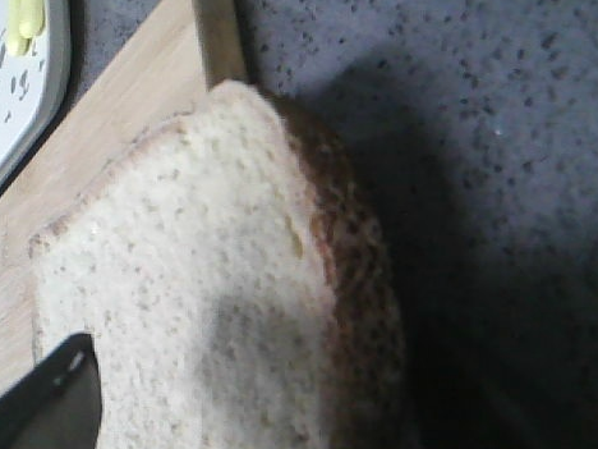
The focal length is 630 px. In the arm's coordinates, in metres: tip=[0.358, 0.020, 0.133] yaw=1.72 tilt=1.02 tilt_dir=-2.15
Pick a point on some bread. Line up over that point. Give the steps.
Bread: pixel (219, 262)
Going straight down, the gripper lands at: (272, 372)
Gap right in the image ≈ -0.016 m
Gap up in the image ≈ 0.023 m
Image right, in the arm's axes = (cos(yaw), sin(yaw)) = (cos(1.72), sin(1.72)) = (-0.149, 0.989)
Image up, in the arm's axes = (-sin(yaw), cos(yaw)) = (-0.989, -0.149)
Move = gap right × image right + gap up × image up = -0.016 × (-0.149, 0.989) + 0.023 × (-0.989, -0.149) = (-0.020, -0.019) m
New position = tip + move = (0.358, 0.020) + (-0.020, -0.019) = (0.338, 0.001) m
Distance to move = √((-0.020)² + (-0.019)²) = 0.028 m
Already lined up (within 0.02 m)? 0.028 ≥ 0.02, so no
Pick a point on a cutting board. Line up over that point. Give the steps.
Cutting board: pixel (184, 49)
Going straight down, the gripper lands at: (272, 372)
Gap right in the image ≈ -0.056 m
Gap up in the image ≈ 0.094 m
Image right, in the arm's axes = (cos(yaw), sin(yaw)) = (cos(1.72), sin(1.72)) = (-0.149, 0.989)
Image up, in the arm's axes = (-sin(yaw), cos(yaw)) = (-0.989, -0.149)
Move = gap right × image right + gap up × image up = -0.056 × (-0.149, 0.989) + 0.094 × (-0.989, -0.149) = (-0.085, -0.069) m
New position = tip + move = (0.358, 0.020) + (-0.085, -0.069) = (0.273, -0.049) m
Distance to move = √((-0.085)² + (-0.069)²) = 0.109 m
Already lined up (within 0.02 m)? 0.109 ≥ 0.02, so no
